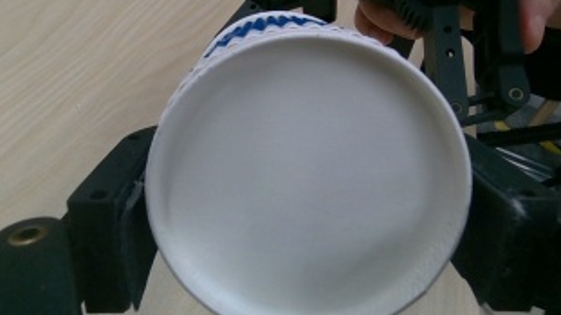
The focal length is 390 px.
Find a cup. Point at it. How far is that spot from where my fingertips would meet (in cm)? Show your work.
Where the fingertips would meet: pixel (289, 152), depth ≈ 11.4 cm
Cup: pixel (307, 186), depth ≈ 7.4 cm
Ahead = object depth - fingertip depth = 7.4 - 11.4 = -4.0 cm
Right of the fingertips ≈ 0.0 cm
Down from the fingertips ≈ 0.4 cm
Total distance = √(ahead² + right² + down²) = √((-4.0)² + 0.0² + 0.4²) = 4.0 cm
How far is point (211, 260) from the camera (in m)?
0.077
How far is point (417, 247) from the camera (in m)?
0.075
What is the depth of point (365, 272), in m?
0.077
